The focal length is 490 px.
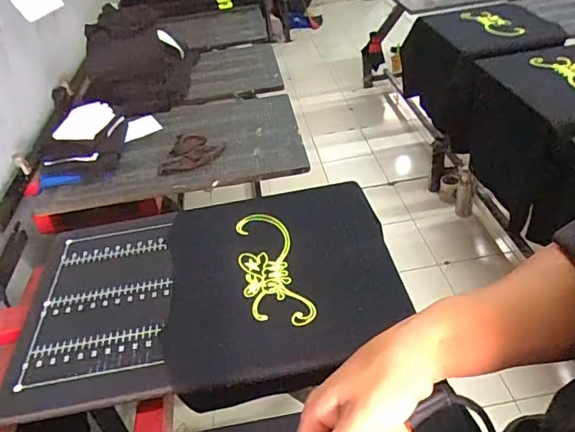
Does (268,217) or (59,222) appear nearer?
(268,217)

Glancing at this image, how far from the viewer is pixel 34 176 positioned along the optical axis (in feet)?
3.918

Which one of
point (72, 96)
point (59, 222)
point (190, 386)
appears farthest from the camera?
point (72, 96)

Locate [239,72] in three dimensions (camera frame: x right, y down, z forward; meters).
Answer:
(-0.152, -0.451, 1.540)

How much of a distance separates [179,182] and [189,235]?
0.777ft

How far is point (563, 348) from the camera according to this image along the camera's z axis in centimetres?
40.6

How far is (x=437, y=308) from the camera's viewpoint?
37.8cm

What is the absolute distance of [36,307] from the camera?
0.844 m

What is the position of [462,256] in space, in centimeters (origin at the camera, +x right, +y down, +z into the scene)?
(82.0, 18.8, 229.1)

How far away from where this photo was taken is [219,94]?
1487mm

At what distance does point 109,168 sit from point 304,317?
0.647m

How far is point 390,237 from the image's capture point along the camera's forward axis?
2.299 metres

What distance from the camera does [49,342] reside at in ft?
2.512

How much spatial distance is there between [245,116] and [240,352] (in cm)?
80.5

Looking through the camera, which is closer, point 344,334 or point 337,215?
point 344,334

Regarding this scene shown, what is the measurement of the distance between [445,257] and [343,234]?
60.20 inches

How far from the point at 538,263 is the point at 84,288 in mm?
732

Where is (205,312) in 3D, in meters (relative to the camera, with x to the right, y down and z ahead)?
(-0.129, 0.152, 0.773)

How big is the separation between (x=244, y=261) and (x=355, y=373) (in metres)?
0.527

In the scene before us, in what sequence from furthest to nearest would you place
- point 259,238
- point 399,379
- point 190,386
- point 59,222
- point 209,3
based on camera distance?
point 209,3 → point 59,222 → point 259,238 → point 190,386 → point 399,379

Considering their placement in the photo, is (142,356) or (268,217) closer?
(142,356)

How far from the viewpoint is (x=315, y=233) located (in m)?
0.894

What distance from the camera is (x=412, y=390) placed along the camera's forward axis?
345mm
